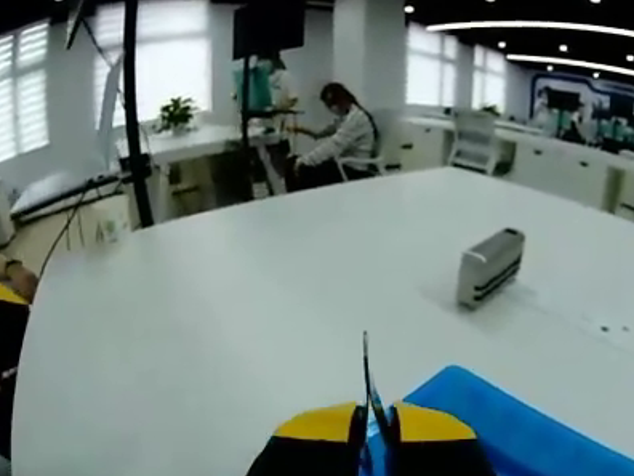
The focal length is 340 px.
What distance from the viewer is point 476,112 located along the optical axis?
2524 mm

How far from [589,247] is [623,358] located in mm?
316

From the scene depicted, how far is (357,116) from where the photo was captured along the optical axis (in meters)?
2.13

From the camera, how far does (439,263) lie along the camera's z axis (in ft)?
1.49

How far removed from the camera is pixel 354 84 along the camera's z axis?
393.4 centimetres

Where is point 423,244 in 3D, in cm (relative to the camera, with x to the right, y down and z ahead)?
(16.6, 1.0, 51.1)

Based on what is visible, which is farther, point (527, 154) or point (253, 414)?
point (527, 154)

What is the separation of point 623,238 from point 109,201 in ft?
3.35

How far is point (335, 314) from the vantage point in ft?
1.18

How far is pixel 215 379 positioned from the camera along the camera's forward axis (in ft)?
0.91

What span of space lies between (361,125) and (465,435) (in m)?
2.22

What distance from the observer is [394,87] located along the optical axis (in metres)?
4.08

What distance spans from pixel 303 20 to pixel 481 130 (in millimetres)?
1818

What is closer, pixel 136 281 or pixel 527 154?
pixel 136 281

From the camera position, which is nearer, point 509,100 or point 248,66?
point 248,66

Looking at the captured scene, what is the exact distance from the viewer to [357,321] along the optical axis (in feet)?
1.14

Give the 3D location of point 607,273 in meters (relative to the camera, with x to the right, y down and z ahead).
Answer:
(0.451, 0.057, 0.385)
